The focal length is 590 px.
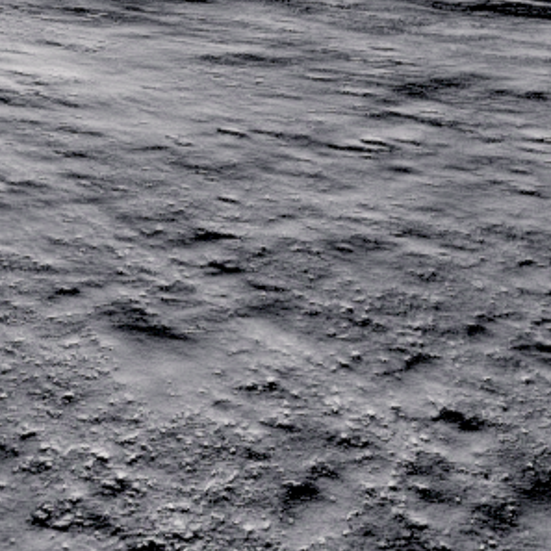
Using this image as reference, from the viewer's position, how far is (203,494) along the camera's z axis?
19.7ft

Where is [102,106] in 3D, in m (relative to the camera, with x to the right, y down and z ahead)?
(-4.58, -4.59, 15.68)

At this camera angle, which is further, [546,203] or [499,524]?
[546,203]

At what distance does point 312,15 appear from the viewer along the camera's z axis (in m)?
35.9

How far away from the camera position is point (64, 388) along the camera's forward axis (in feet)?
22.3

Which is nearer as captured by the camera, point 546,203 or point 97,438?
point 97,438

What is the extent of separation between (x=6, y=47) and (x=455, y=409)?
20.0 metres

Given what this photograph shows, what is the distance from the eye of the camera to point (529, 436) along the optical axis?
7253mm

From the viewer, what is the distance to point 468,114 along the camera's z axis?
19.6 m

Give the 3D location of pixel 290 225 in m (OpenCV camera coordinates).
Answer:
(0.30, -0.99, 11.01)

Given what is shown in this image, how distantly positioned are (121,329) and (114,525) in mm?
2679

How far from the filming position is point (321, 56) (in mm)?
25780

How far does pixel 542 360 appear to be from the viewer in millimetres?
8504

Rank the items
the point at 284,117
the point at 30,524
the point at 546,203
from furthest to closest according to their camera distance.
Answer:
the point at 284,117 > the point at 546,203 > the point at 30,524

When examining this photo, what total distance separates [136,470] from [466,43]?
31.7 m

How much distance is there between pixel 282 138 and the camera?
50.8ft

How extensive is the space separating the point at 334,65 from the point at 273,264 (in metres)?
17.3

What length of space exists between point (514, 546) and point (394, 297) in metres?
4.04

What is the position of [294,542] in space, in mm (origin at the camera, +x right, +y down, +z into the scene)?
(193, 2315, 5750)

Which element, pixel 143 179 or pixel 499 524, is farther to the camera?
pixel 143 179

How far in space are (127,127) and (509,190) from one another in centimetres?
951

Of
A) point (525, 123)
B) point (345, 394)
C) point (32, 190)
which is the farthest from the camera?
point (525, 123)

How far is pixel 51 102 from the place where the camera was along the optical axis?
50.2 ft
